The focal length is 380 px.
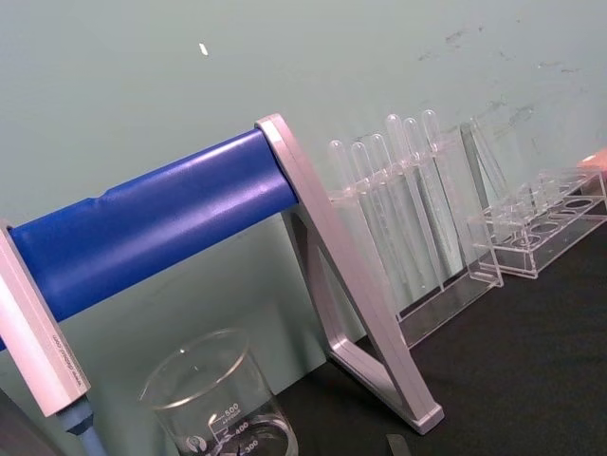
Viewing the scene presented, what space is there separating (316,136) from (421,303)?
27.5 cm

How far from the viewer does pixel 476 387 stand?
1.216ft

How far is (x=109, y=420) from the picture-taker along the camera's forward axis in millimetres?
422

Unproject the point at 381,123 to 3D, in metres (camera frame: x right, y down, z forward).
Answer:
(0.110, -0.142, 0.535)

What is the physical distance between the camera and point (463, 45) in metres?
0.580

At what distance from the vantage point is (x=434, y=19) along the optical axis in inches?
21.98

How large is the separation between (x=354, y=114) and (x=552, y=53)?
417 millimetres

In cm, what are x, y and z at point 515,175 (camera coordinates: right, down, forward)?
(35.9, -8.0, 63.3)

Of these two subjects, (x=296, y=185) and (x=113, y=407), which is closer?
(x=296, y=185)

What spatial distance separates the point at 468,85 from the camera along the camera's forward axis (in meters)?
0.587

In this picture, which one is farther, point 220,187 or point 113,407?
point 113,407

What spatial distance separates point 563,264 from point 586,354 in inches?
6.31

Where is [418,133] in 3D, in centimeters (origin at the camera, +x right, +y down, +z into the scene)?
(16.7, -13.0, 54.8)

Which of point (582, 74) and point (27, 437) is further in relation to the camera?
point (582, 74)

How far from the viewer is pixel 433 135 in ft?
1.826

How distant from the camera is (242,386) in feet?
1.040

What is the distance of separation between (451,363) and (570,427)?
120 mm

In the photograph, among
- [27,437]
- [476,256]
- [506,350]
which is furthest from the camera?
[476,256]

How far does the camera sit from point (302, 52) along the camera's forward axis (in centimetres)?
48.7

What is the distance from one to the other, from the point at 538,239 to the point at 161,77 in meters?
0.558

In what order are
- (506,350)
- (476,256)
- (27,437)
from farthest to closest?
(476,256) > (506,350) > (27,437)

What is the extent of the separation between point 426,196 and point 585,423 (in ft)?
1.049

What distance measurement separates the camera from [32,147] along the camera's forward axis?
15.21 inches
